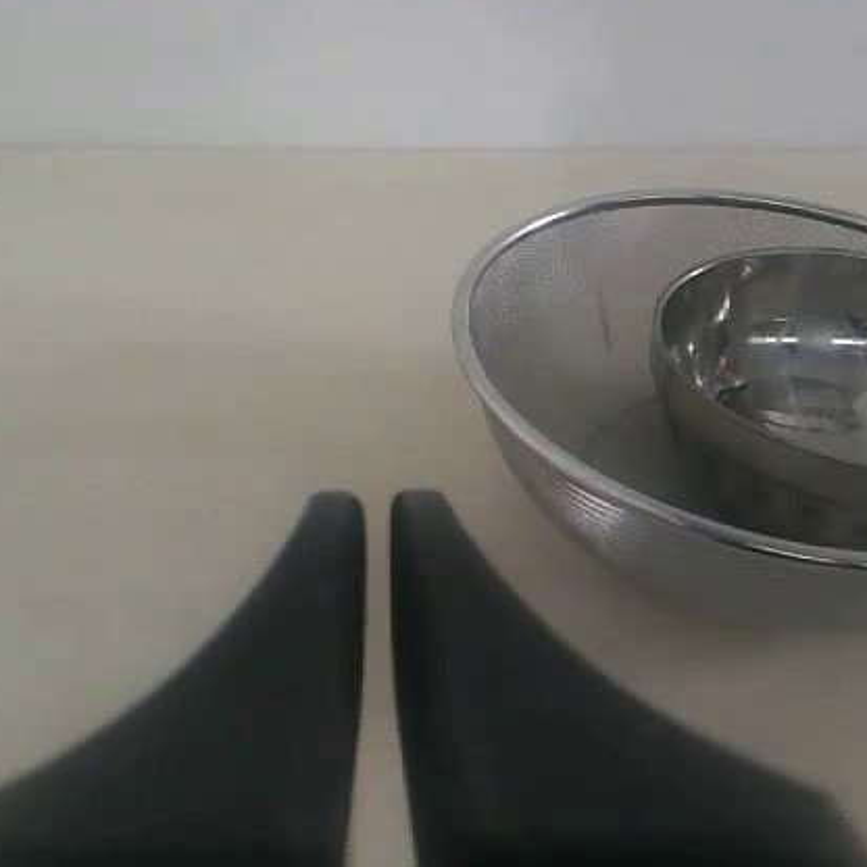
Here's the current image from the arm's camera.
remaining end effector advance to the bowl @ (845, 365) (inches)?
I'd say 9.1 in.
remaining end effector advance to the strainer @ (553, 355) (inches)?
I'd say 10.0 in.
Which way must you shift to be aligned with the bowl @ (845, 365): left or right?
Pretty sure it's right.
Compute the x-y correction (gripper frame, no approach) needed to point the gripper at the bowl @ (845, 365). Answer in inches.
In the end effector's frame, pointing the fingers straight at the bowl @ (845, 365) calls for a shift of 6.3 in to the right and 2.6 in down.
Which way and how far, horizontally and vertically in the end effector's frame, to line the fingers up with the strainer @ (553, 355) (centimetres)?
The gripper should go 6.3 cm to the right and 7.2 cm down.
